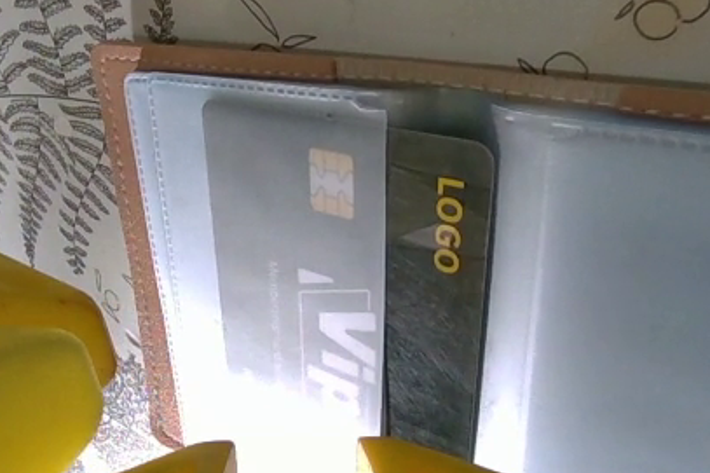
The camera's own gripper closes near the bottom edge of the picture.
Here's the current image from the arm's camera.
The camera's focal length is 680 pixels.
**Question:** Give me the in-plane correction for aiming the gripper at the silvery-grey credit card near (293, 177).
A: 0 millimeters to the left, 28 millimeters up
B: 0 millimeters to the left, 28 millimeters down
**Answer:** A

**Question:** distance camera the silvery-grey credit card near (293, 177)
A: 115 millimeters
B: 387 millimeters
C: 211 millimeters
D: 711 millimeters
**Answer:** A

